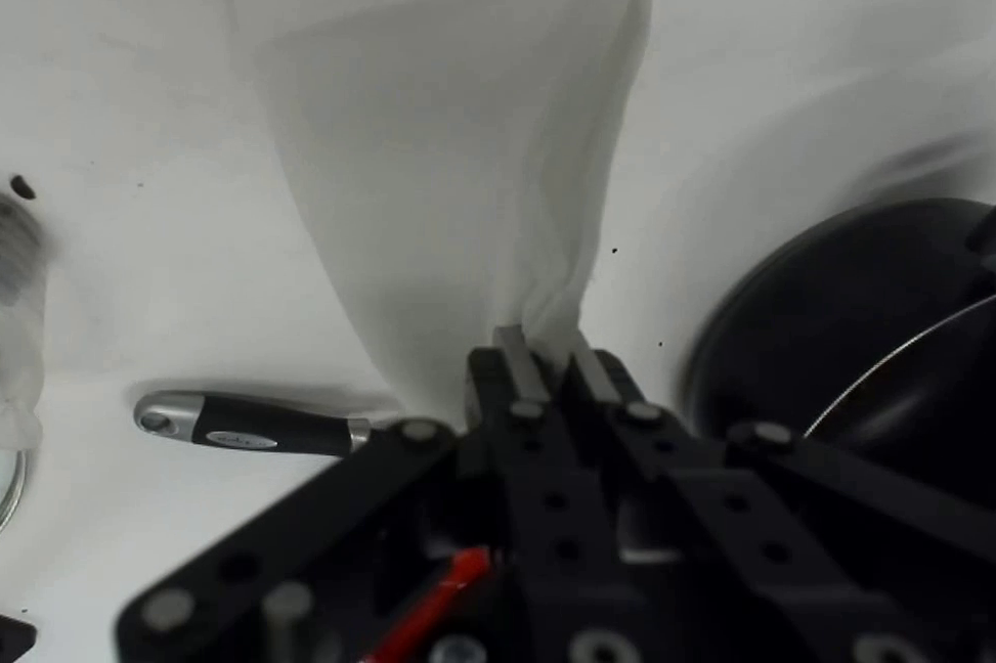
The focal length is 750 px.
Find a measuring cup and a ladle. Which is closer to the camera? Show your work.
Measuring cup: pixel (19, 329), depth ≈ 28.3 cm
Ladle: pixel (286, 429), depth ≈ 42.6 cm
Comparison: 28.3 < 42.6
Closer to the camera: measuring cup
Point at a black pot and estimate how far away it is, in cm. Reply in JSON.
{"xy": [808, 326], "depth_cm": 44.5}
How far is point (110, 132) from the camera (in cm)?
32.7
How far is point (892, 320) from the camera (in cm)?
41.6
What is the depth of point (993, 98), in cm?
44.3
